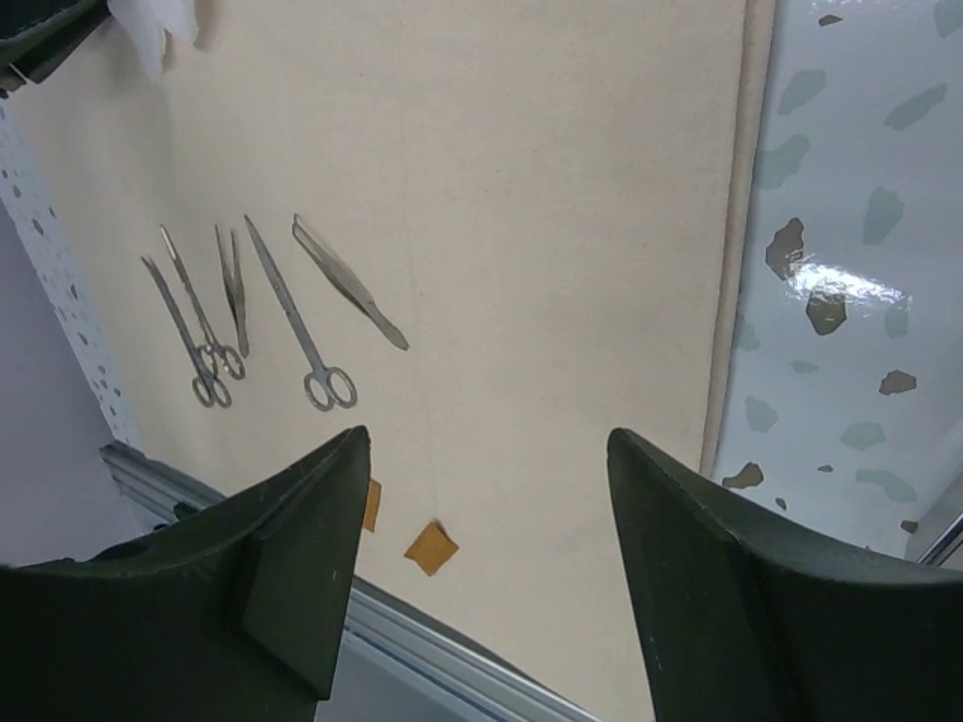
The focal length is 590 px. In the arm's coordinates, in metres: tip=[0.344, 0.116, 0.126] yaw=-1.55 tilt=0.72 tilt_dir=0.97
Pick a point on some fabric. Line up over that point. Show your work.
Fabric: at (516, 166)
Going straight down, the gripper lands at: (657, 309)
Error right in the image: about -0.065 m
Error up in the image: about 0.047 m
Image right, in the arm's axes = (cos(yaw), sin(yaw)) = (cos(-1.55), sin(-1.55)) = (0.021, -1.000)
Image up, in the arm's axes = (-sin(yaw), cos(yaw)) = (1.000, 0.021)
Move = error right * image right + error up * image up = -0.065 * (0.021, -1.000) + 0.047 * (1.000, 0.021) = (0.046, 0.066) m
New position = tip + move = (0.344, 0.116) + (0.046, 0.066) = (0.390, 0.182) m
Length of the move = sqrt(0.046^2 + 0.066^2) = 0.080 m
Lined up to begin with (within 0.02 m)? 0.080 >= 0.02, so no
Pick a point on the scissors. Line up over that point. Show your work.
Scissors: at (322, 375)
Going straight down, the gripper lands at: (657, 309)
Error right in the image: about -0.219 m
Error up in the image: about -0.098 m
Image right, in the arm's axes = (cos(yaw), sin(yaw)) = (cos(-1.55), sin(-1.55)) = (0.021, -1.000)
Image up, in the arm's axes = (-sin(yaw), cos(yaw)) = (1.000, 0.021)
Move = error right * image right + error up * image up = -0.219 * (0.021, -1.000) + (-0.098) * (1.000, 0.021) = (-0.103, 0.217) m
New position = tip + move = (0.344, 0.116) + (-0.103, 0.217) = (0.241, 0.333) m
Length of the move = sqrt((-0.103)^2 + 0.217^2) = 0.240 m
Lined up to begin with (within 0.02 m)? 0.240 >= 0.02, so no
